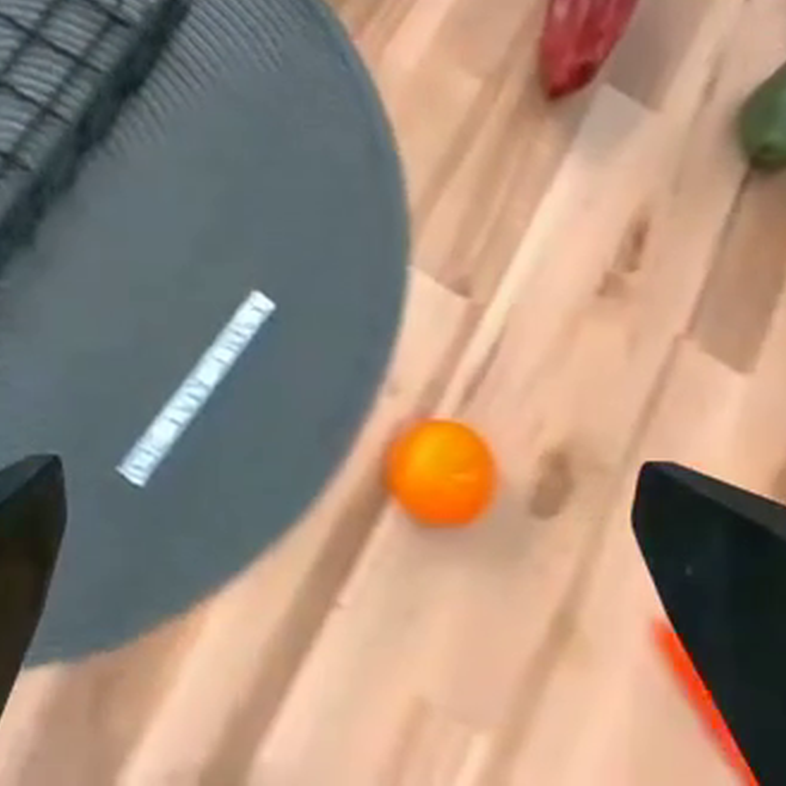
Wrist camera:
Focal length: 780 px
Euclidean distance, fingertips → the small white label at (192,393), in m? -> 0.227 m, roughly.
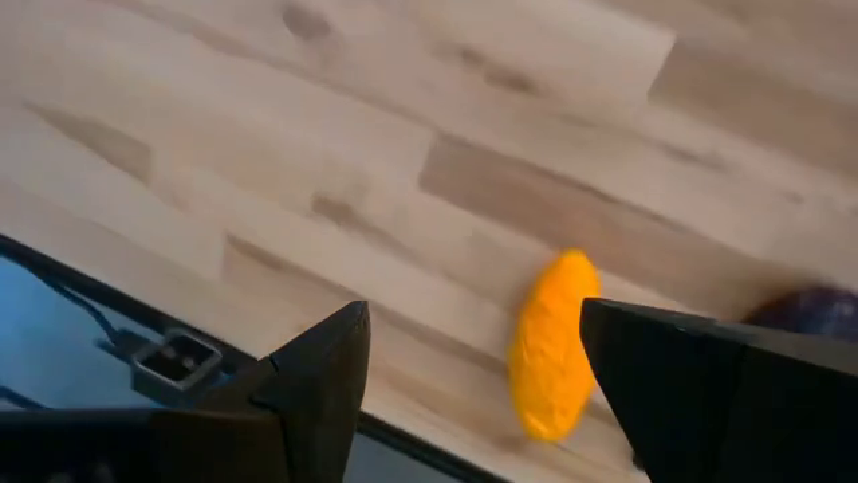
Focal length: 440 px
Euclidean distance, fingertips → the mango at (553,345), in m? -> 0.140 m, roughly.
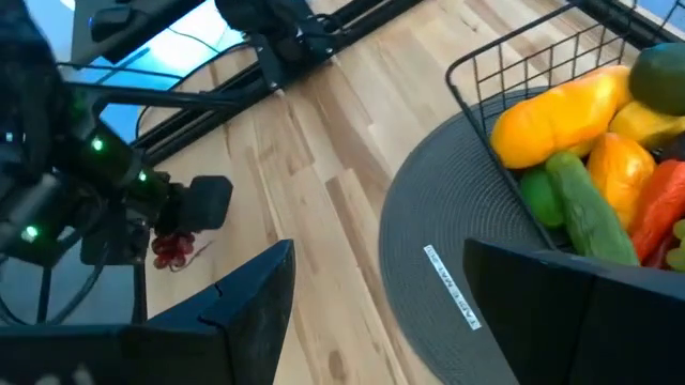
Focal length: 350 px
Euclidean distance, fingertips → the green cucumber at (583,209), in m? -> 0.244 m, roughly.
